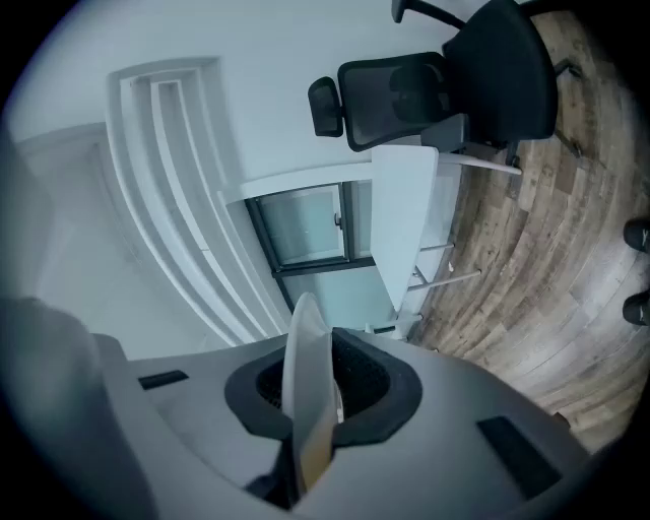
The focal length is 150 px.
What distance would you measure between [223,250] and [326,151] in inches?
44.34

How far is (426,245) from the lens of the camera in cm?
131.3

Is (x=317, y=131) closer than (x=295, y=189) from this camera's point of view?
Yes

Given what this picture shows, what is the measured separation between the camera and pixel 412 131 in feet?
1.875

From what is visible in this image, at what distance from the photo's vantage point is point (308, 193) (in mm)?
1265

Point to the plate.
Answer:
(305, 371)

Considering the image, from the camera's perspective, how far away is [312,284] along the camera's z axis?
189.4cm

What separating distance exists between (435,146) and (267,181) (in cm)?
90.4

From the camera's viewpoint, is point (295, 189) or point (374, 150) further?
point (295, 189)

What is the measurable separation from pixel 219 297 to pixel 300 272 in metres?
0.827

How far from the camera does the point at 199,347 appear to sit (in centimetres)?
157.9

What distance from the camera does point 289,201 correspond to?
1.292 metres

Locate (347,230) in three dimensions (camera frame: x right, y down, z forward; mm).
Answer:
(191, -253, 1430)

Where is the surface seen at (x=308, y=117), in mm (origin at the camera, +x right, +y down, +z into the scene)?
(-112, -807, 705)

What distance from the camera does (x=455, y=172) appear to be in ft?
3.004

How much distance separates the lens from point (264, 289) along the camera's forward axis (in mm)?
1446

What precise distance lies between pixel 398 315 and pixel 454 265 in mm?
1572

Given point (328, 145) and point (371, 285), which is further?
point (371, 285)
